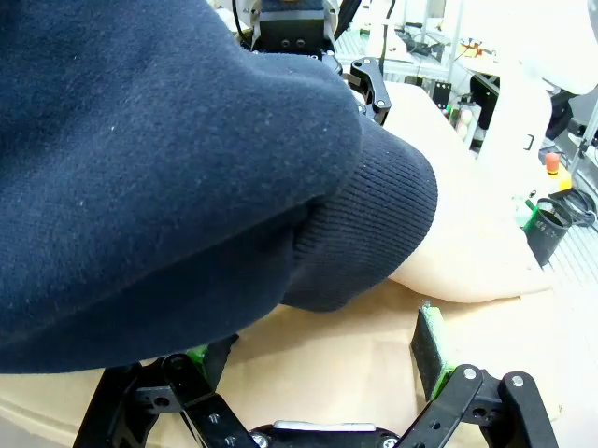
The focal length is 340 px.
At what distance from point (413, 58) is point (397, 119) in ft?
3.735

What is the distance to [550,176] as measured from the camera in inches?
24.26

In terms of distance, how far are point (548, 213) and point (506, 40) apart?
32.6 centimetres

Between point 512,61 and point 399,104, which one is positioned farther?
point 399,104

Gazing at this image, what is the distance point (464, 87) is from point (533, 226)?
1875 millimetres

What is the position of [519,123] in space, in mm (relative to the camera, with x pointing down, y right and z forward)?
(-192, 400, 504)

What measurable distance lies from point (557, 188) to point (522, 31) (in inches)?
14.53

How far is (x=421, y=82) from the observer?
5.175 feet

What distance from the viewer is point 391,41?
1.404 metres

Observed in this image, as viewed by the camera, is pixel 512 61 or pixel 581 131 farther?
pixel 581 131

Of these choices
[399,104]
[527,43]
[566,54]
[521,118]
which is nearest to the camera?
[566,54]

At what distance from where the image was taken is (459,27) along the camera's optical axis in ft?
4.088

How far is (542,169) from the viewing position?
572 millimetres

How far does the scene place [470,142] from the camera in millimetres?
2018

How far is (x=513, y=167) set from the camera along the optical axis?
0.551 meters

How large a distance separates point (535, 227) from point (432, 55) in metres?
1.421

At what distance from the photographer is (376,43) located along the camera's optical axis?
4.753 ft

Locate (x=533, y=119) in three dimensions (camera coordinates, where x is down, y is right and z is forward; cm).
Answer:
(-19.8, 42.3, 48.7)

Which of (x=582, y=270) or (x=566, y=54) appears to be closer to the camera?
(x=566, y=54)

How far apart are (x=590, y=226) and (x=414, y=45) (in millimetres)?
1355

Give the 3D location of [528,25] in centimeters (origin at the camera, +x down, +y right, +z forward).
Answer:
(-35.2, 39.6, 41.0)

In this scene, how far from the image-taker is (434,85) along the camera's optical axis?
1483 millimetres

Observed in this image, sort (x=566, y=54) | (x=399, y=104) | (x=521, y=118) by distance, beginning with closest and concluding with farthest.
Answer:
1. (x=566, y=54)
2. (x=521, y=118)
3. (x=399, y=104)
